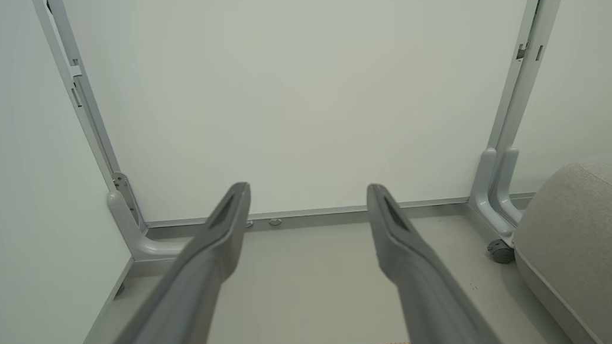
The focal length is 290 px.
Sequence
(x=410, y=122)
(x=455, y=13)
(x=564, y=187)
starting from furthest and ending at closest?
(x=410, y=122)
(x=455, y=13)
(x=564, y=187)

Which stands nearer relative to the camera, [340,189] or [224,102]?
[224,102]

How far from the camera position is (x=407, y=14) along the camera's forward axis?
0.582 m

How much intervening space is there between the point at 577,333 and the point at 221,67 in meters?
0.800

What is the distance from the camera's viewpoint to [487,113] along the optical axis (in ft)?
2.323

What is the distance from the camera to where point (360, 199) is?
785 millimetres

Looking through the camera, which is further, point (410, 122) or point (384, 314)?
point (410, 122)

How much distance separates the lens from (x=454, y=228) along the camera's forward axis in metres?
0.820

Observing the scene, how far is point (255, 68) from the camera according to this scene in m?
0.596

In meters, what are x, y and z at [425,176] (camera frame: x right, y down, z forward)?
(0.317, 0.012, 0.775)

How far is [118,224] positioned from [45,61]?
32.3 cm

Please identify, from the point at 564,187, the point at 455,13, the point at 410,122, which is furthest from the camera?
the point at 410,122

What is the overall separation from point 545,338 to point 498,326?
83mm

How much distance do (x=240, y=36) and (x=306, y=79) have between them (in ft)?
0.507

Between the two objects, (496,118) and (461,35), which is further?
(496,118)

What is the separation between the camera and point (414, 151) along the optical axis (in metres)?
0.735

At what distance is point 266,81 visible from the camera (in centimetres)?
61.1

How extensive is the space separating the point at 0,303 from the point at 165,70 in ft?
1.486

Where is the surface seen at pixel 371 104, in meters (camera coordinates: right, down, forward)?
(0.148, -0.152, 0.664)

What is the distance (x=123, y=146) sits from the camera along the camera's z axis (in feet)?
2.093

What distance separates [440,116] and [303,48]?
361mm

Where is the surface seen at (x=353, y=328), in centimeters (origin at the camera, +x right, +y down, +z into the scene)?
(9.6, 31.2, 57.1)

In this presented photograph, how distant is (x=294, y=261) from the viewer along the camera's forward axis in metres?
0.726
